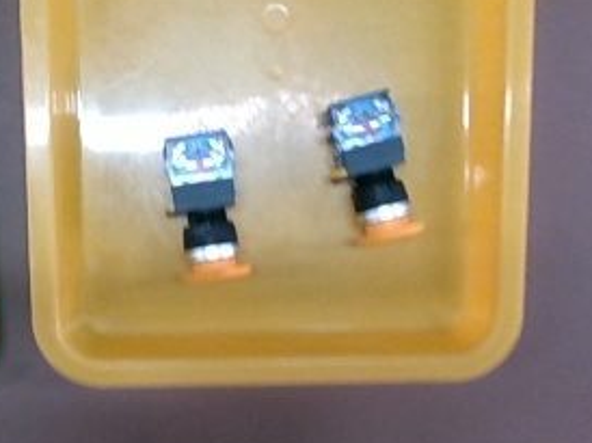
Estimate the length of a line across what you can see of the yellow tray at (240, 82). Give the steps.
Physical size ~ 26.2 cm
Edges: (24, 82), (528, 82)
Apparent size = 528 - 24 = 504 px
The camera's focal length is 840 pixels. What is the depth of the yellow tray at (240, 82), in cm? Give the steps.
Distance = focal length * physical size / apparent size = 840 * 26.2 / 504 = 43.7 cm
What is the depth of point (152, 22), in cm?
45.2
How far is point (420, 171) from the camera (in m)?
0.470
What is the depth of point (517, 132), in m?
0.443
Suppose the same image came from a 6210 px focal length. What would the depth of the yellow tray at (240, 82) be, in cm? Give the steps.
Distance = focal length * physical size / apparent size = 6210 * 26.2 / 504 = 322.8 cm
